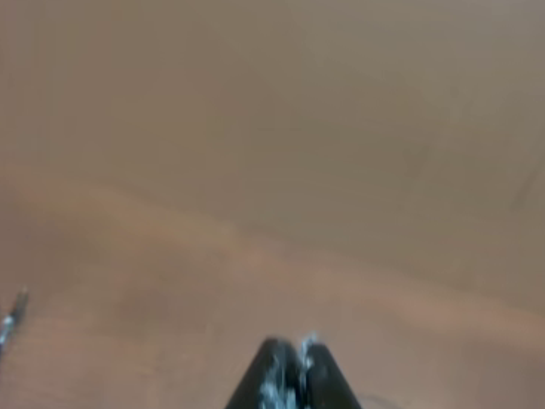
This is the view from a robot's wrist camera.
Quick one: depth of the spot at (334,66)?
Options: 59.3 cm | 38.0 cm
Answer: 59.3 cm
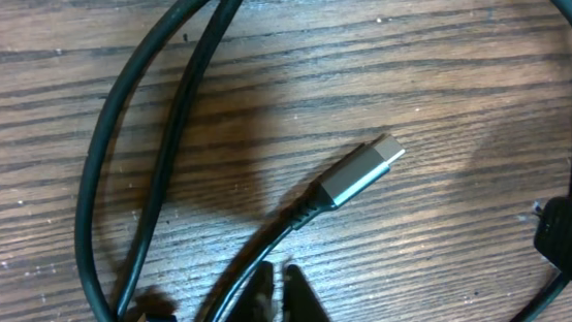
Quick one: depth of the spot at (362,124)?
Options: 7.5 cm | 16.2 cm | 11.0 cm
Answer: 11.0 cm
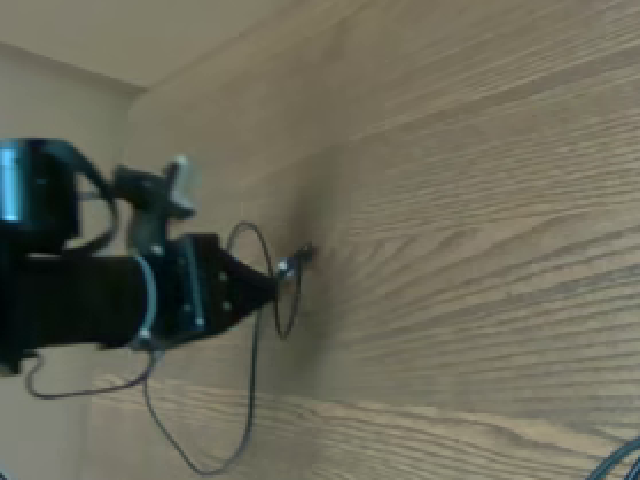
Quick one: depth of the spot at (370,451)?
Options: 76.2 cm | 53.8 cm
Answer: 53.8 cm
